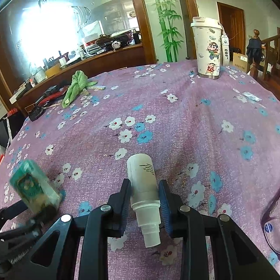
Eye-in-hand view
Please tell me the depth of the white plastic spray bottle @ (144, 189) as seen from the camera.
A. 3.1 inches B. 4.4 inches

B

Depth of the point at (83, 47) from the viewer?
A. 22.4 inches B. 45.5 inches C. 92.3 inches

A

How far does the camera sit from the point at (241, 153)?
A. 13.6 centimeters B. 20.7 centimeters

A

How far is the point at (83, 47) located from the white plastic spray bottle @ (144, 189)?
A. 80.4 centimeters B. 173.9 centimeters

A

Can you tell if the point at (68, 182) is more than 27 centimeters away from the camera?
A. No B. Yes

A

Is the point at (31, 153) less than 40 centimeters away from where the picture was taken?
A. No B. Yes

B

